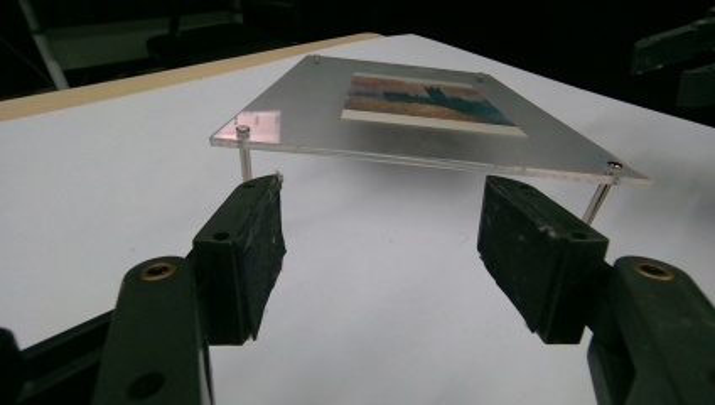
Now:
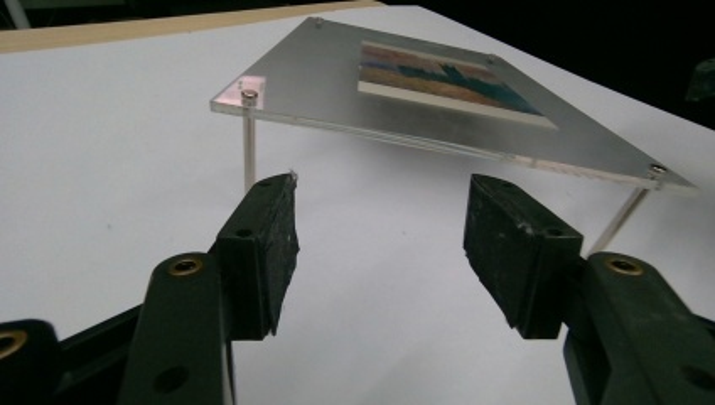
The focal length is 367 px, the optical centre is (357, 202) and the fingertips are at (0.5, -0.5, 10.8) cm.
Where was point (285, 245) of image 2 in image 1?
[269, 248]
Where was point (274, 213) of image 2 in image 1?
[255, 215]
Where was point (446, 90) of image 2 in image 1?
[424, 110]
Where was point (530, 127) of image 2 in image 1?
[502, 137]
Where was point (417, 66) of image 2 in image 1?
[402, 91]
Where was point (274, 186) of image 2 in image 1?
[257, 188]
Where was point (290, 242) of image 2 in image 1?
[275, 244]
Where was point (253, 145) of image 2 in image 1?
[249, 172]
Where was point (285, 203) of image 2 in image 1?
[269, 205]
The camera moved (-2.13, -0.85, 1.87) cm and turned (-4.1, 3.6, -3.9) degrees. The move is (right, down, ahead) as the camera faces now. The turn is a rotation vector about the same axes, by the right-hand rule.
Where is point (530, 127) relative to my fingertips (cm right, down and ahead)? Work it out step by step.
Same point in image 1: (502, 137)
Lens distortion: small
With the camera's turn undone = (502, 137) rotated by (4.1, -3.6, 3.9) degrees = (483, 121)
Disparity in x = 483 - 530 = -47 px
Pixels from centre = 483 - 357 = 126 px
Depth = (focal length * move right - pixels from centre * move ahead) / disparity = (367 * (-2.13) - 126 * 1.87) / (-47) = (-781.71 - 235.62) / (-47) = -1017.33 / (-47) = 21.6 cm
Right of the camera = (x - centre x) * depth / focal length = (530 - 357) * 21.6 / 367 = 10.2 cm
Down from the camera = (y - centre y) * depth / focal length = (127 - 202) * 21.6 / 367 = -4.4 cm
Offset = (right, down, depth) - fingertips = (10.2, -4.4, 21.6) - (0.5, -0.5, 10.8) = (9.7, -3.9, 10.8) cm
Between the fingers? no
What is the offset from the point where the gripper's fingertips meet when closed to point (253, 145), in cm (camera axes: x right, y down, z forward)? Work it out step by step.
Same point in image 1: (249, 172)
Lens distortion: small
With the camera's turn undone = (249, 172) rotated by (4.1, -3.6, 3.9) degrees = (226, 136)
Disparity in x = 226 - 253 = -27 px
Pixels from centre = 226 - 357 = -131 px
Depth = (focal length * move right - pixels from centre * move ahead) / disparity = (367 * (-2.13) - (-131) * 1.87) / (-27) = (-781.71 - (-244.97)) / (-27) = -536.74 / (-27) = 19.9 cm
Right of the camera = (x - centre x) * depth / focal length = (253 - 357) * 19.9 / 367 = -5.6 cm
Down from the camera = (y - centre y) * depth / focal length = (145 - 202) * 19.9 / 367 = -3.1 cm
Offset = (right, down, depth) - fingertips = (-5.6, -3.1, 19.9) - (0.5, -0.5, 10.8) = (-6.1, -2.6, 9.1) cm
Between the fingers? no
